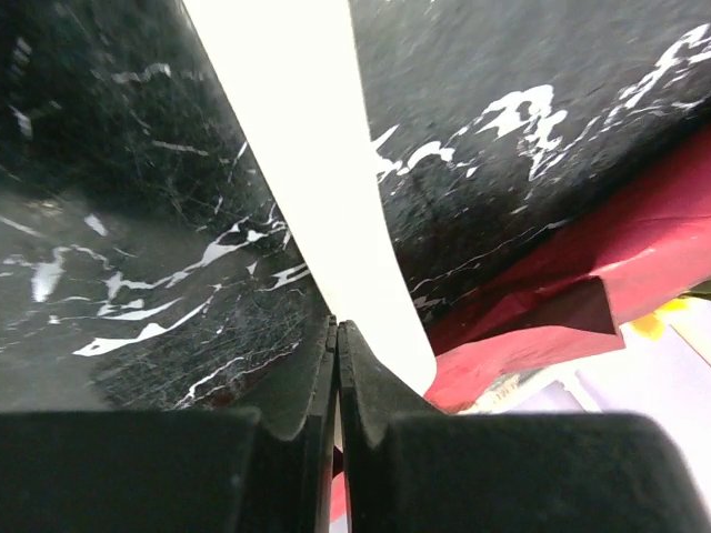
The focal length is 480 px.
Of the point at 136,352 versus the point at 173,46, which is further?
the point at 136,352

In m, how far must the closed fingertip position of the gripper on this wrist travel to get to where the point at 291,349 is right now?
0.044

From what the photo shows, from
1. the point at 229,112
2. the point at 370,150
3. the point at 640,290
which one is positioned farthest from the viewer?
the point at 640,290

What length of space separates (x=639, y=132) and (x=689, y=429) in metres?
0.777

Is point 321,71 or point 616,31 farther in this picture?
point 616,31

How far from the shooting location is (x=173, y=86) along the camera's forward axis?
7.7cm

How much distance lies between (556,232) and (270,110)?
7.72 inches

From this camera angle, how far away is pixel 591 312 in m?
0.180

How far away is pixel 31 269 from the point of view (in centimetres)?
9.0

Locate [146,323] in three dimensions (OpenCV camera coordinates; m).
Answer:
(-0.055, 0.015, 0.124)

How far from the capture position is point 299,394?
0.086m

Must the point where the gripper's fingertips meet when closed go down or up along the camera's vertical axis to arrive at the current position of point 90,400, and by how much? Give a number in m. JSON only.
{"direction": "down", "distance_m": 0.020}

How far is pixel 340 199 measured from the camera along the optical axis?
4.90 inches

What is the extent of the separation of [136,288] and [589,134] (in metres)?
0.162

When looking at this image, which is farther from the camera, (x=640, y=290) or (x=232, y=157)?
(x=640, y=290)

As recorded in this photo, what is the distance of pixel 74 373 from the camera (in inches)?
4.86

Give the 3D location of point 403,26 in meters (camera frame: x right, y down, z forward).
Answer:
(0.009, -0.047, 0.093)

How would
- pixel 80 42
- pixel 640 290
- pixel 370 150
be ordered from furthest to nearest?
pixel 640 290
pixel 370 150
pixel 80 42

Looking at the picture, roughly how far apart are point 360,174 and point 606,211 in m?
0.157

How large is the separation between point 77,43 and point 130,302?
65 millimetres

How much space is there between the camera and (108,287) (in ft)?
0.346

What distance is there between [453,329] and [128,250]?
157mm

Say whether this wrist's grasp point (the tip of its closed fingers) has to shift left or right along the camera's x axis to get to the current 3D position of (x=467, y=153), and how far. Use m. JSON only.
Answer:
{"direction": "right", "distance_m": 0.039}

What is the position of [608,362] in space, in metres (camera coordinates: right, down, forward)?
(0.462, 0.176, 0.883)

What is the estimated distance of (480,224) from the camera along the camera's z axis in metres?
0.190

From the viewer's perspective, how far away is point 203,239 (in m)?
0.110

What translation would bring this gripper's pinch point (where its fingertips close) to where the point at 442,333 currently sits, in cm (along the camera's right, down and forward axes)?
(4.7, 1.2, 7.8)
